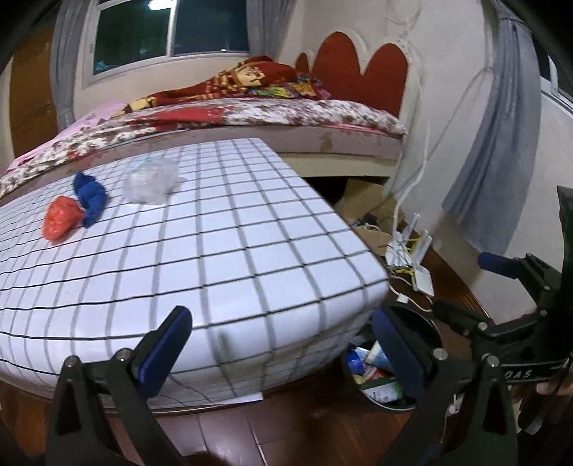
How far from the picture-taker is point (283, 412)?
419 mm

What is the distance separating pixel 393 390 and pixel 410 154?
38.43 inches

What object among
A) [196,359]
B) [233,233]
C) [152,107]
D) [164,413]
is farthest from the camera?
[152,107]

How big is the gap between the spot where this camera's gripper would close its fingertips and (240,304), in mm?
48

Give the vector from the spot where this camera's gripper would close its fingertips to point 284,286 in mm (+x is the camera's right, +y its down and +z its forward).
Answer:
(4, 1, 51)

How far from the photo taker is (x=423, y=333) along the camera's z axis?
38.5 cm

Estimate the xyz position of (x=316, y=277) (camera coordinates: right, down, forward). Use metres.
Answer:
(0.031, 0.029, 0.191)

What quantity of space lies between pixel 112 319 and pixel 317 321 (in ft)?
0.580

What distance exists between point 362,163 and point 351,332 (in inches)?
31.39

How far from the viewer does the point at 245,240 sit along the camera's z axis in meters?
0.225

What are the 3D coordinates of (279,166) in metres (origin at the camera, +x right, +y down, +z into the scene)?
(-0.002, -0.146, 0.393)

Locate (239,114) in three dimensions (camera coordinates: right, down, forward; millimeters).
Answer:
(-124, -389, 568)

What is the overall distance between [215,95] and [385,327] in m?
1.505

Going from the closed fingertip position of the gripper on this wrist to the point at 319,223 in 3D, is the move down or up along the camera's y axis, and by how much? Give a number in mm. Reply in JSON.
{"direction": "up", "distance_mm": 59}

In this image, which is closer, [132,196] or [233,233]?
[233,233]

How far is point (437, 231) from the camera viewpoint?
802 mm

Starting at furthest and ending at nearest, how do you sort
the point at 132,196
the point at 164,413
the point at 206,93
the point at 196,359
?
the point at 206,93, the point at 164,413, the point at 132,196, the point at 196,359

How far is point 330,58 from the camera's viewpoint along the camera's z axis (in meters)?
1.084

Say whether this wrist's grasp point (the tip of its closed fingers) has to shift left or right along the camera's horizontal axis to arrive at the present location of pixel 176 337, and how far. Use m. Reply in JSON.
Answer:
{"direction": "left", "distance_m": 0.047}

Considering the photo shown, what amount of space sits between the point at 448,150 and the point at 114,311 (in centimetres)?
108.1

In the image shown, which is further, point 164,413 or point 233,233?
point 164,413

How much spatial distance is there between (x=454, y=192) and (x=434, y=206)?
0.895 feet

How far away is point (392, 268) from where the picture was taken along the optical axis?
0.806m

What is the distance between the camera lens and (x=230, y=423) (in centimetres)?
38.4

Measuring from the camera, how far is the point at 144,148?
0.506m

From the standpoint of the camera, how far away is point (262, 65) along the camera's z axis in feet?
3.824

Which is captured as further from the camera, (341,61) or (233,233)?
(341,61)
